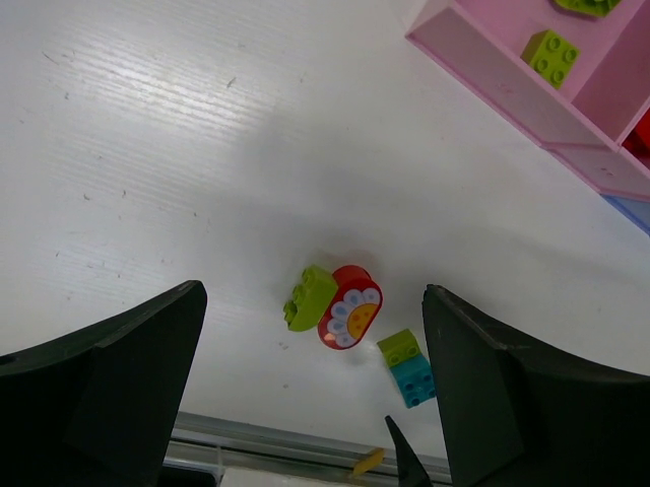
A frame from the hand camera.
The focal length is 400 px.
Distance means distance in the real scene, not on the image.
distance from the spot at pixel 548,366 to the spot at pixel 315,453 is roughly 36 cm
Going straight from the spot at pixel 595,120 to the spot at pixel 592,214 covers 10 cm.
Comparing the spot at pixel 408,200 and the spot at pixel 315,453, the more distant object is the spot at pixel 315,453.
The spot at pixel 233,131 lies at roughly 29 cm from the camera.
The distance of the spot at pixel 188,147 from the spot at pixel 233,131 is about 3 cm.
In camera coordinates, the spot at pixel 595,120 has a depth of 29 cm.
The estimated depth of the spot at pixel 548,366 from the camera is 7 cm.
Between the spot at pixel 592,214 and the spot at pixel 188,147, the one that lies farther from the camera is the spot at pixel 592,214.
